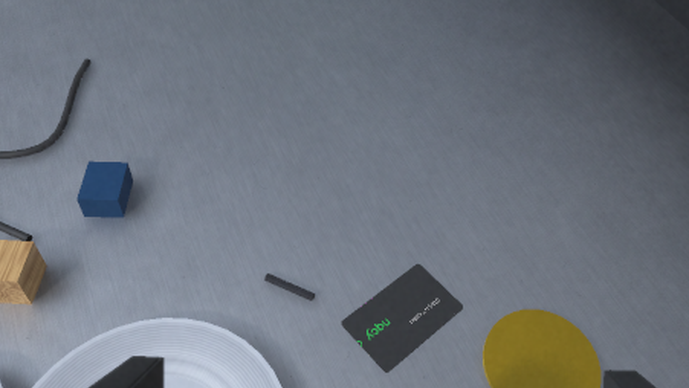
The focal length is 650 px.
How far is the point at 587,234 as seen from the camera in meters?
0.57

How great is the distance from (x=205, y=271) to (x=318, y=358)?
11.7 centimetres

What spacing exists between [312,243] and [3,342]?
233 millimetres

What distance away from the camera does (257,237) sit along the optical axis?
55.5 centimetres

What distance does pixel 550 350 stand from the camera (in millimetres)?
498

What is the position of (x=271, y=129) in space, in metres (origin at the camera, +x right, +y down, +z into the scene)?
(-0.070, -0.062, 0.631)

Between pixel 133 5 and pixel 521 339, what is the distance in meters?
0.54

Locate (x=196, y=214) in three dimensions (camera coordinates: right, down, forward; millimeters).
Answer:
(-125, 17, 566)

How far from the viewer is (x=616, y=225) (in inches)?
22.88

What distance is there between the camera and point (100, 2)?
2.406 feet

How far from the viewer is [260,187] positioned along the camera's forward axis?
1.928 ft

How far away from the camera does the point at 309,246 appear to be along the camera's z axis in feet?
1.81

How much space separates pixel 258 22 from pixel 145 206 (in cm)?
26.8

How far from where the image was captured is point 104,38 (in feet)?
2.29
